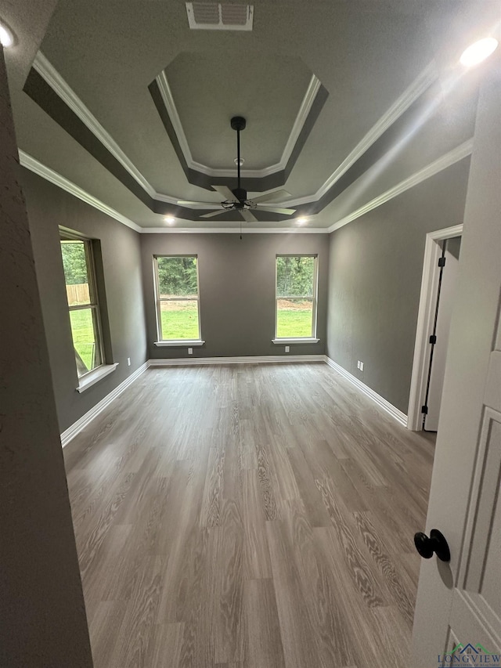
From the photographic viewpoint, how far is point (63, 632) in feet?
1.91

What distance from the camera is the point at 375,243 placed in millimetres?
3371

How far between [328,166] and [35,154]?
8.92 feet

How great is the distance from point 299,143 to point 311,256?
2.74m

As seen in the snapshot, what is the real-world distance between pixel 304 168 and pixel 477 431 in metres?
3.05

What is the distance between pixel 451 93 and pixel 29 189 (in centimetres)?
315

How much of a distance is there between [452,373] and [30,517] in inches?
38.4

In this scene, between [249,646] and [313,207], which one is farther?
[313,207]

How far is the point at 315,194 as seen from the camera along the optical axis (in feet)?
12.0

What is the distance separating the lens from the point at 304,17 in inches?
47.6

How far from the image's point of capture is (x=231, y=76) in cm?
178

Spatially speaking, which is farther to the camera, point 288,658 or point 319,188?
point 319,188

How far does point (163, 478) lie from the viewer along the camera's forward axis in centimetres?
210

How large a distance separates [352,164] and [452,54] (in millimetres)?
1502

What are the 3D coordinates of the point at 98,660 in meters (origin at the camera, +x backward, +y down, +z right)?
(-1.05, 1.35, -0.63)

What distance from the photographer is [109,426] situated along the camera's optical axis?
292 centimetres

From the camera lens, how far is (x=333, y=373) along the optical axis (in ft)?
15.2

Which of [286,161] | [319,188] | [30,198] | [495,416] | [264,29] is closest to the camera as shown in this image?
[495,416]

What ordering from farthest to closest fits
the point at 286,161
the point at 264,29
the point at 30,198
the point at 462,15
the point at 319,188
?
the point at 319,188 > the point at 286,161 > the point at 30,198 > the point at 264,29 > the point at 462,15

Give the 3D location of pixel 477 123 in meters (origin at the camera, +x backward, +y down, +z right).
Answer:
(-0.53, -0.44, 0.47)

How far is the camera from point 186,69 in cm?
171

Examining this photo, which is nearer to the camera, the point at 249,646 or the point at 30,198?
the point at 249,646

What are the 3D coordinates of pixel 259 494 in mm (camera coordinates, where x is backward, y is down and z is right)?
(-1913, 1207, 68)
